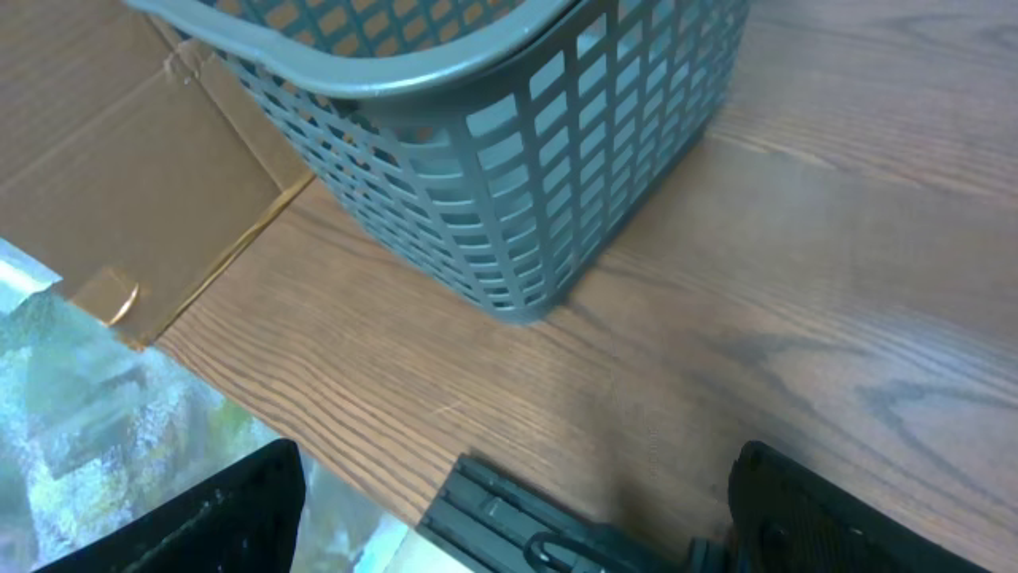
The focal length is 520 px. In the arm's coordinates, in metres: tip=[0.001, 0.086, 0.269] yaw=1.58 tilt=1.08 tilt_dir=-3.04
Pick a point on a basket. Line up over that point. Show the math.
Basket: at (489, 120)
Spot straight below the gripper: below the image
Offset right in the image ~ -0.018 m
Offset up in the image ~ 0.167 m
Image right, in the arm's axes = (cos(yaw), sin(yaw)) = (cos(1.58), sin(1.58)) = (-0.009, 1.000)
Image up, in the arm's axes = (-sin(yaw), cos(yaw)) = (-1.000, -0.009)
Move = offset right * image right + offset up * image up = -0.018 * (-0.009, 1.000) + 0.167 * (-1.000, -0.009) = (-0.167, -0.020) m
Goal = tip + move = (0.001, 0.086) + (-0.167, -0.020) = (-0.166, 0.066) m
Distance to move = sqrt((-0.167)**2 + (-0.020)**2) = 0.168 m
Lined up already (within 0.02 m)? 0.168 >= 0.02, so no
